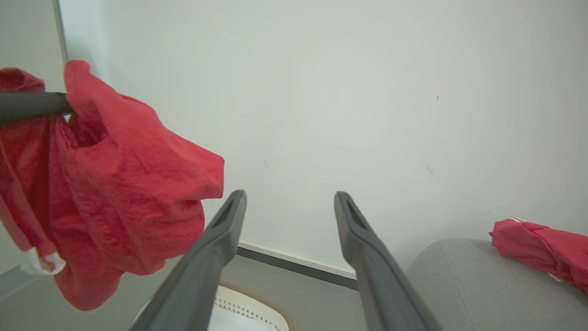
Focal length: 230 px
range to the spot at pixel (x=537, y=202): 48.6 centimetres
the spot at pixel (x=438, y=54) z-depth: 46.1 centimetres
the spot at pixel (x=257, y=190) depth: 71.8 centimetres
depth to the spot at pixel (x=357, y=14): 48.4 centimetres
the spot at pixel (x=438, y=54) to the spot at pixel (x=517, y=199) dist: 37.8 centimetres
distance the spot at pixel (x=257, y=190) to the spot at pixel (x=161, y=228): 55.4 centimetres
